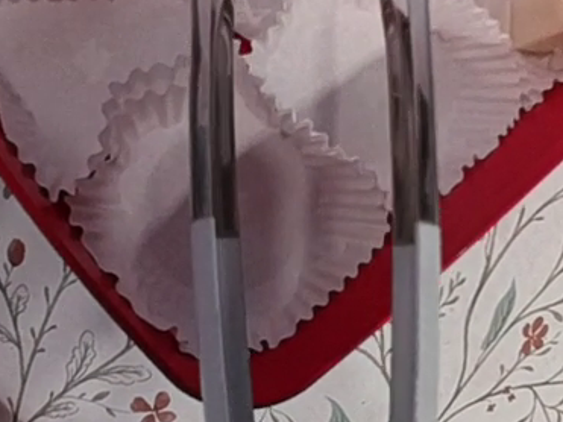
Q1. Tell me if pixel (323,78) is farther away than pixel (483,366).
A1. no

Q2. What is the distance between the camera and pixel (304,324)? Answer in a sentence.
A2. I'd say 5.1 inches.

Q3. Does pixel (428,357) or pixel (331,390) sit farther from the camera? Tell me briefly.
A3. Probably pixel (331,390).

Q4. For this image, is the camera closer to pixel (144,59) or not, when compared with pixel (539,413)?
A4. yes

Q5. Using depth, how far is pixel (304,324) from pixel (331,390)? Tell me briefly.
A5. Approximately 2.0 inches.

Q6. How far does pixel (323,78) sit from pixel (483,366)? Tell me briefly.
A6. About 4.9 inches.

